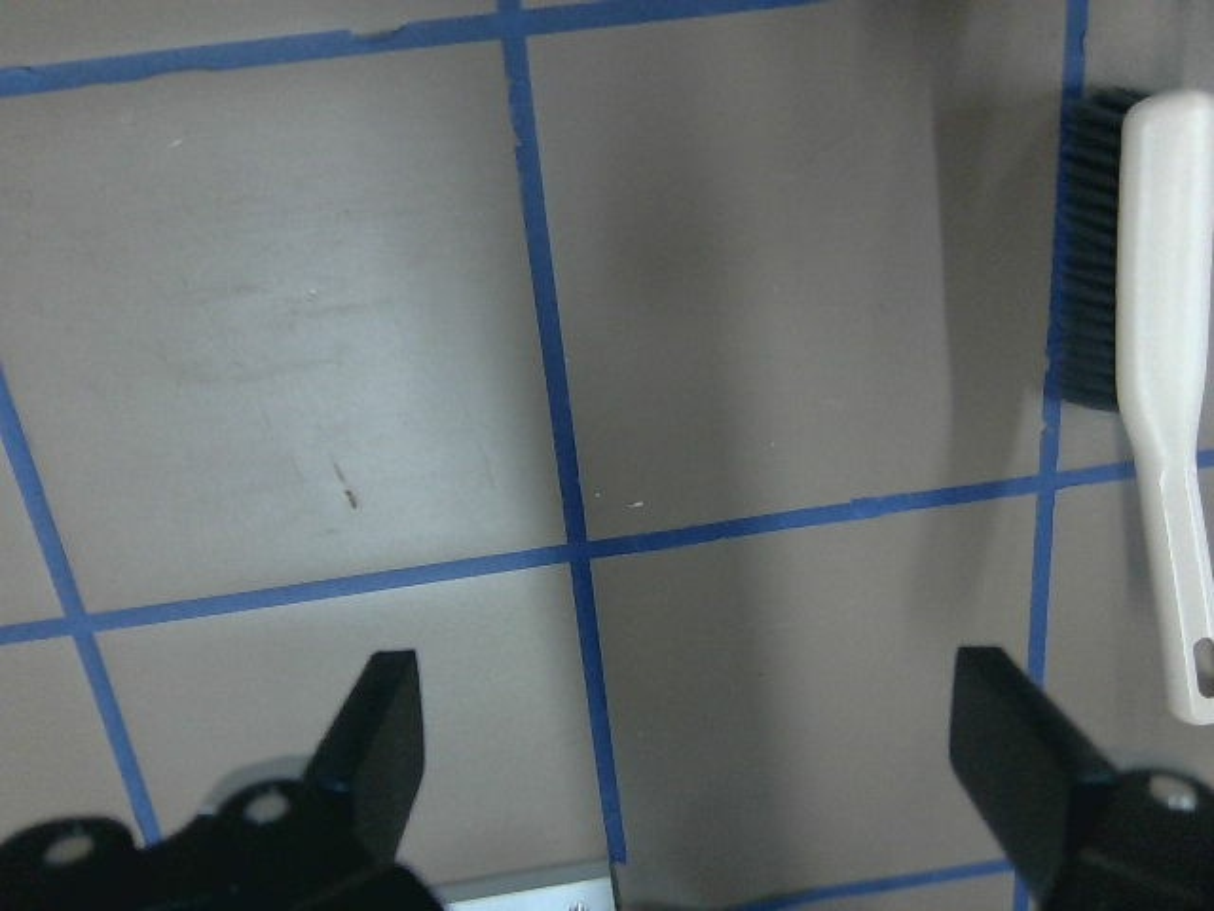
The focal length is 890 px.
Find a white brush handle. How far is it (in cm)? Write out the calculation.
Pixel: (1165, 207)
Edge pixels: (1164, 93), (1164, 680)
Apparent span = 680 − 93 = 587 px
Physical span ≈ 25.2 cm
Distance = focal length × physical span / apparent span = 890 × 25.2 / 587 = 38.2 cm
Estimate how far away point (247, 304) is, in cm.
38.0
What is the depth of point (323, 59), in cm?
35.4
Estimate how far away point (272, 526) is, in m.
0.413
